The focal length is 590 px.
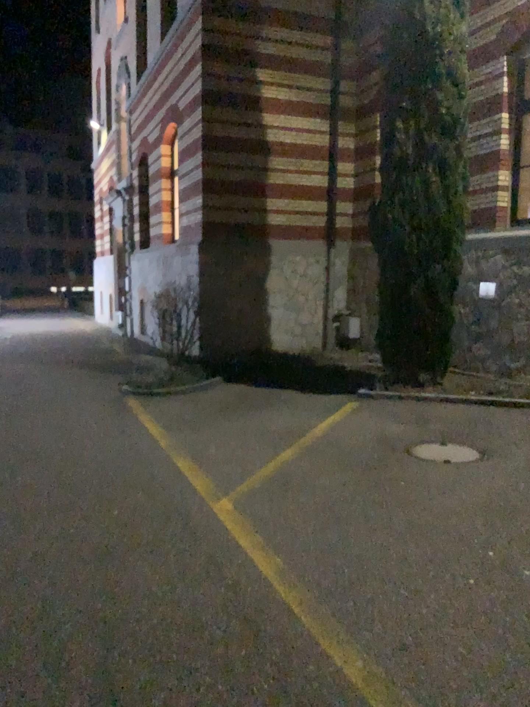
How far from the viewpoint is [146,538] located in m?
3.66

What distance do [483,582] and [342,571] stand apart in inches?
27.9

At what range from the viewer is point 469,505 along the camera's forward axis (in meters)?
4.03

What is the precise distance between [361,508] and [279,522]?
61 centimetres

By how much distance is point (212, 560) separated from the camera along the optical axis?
10.9 feet

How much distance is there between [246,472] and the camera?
15.7 ft

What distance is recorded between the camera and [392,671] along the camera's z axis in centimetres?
235

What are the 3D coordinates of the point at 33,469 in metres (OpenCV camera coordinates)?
(-1.91, 1.03, 4.91)

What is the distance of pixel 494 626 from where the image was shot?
2.63 m

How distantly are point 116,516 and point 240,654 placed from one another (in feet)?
5.83

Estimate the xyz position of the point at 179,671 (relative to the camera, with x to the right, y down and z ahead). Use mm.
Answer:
(-341, 1314, 2395)

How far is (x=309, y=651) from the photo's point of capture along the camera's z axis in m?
2.49

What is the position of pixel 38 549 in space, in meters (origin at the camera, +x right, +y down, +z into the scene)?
(-1.34, 1.21, 3.53)

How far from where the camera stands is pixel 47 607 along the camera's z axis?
2.90m

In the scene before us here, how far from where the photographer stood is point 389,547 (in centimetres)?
343
